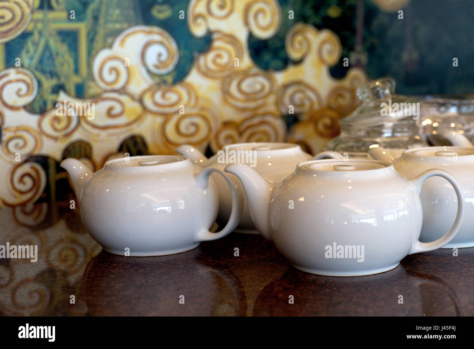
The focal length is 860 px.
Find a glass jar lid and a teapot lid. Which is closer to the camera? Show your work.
Glass jar lid: pixel (380, 106), depth ≈ 103.1 cm
Teapot lid: pixel (344, 165), depth ≈ 79.0 cm
Comparison: 79.0 < 103.1
Answer: teapot lid
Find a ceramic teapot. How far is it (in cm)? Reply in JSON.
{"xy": [344, 214], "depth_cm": 73.8}
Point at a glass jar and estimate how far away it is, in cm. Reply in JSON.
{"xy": [379, 122], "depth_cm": 101.2}
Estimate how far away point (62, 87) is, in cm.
115.9
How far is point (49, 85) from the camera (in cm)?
115.2
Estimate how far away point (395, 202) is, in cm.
74.9
